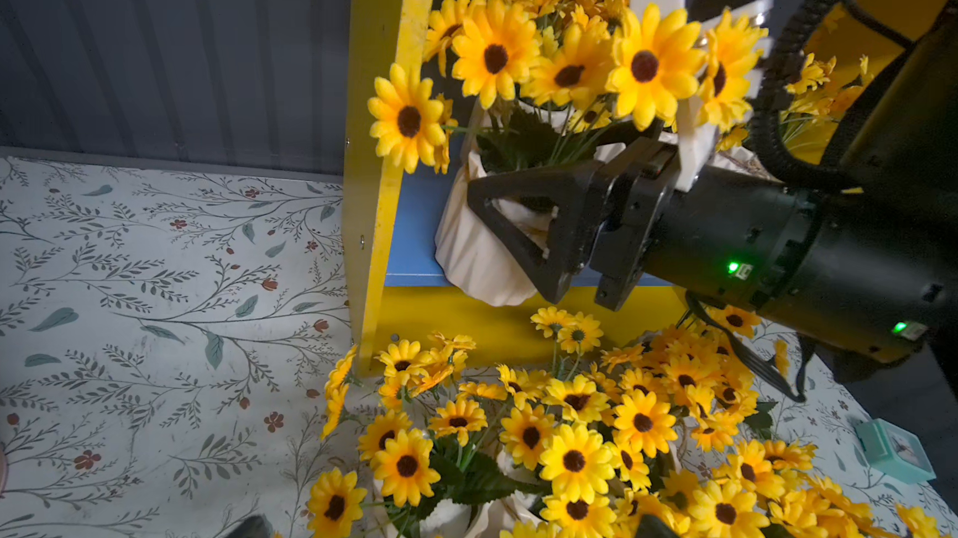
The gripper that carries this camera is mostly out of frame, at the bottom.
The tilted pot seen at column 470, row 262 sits 18.8 cm from the gripper's fingertips.
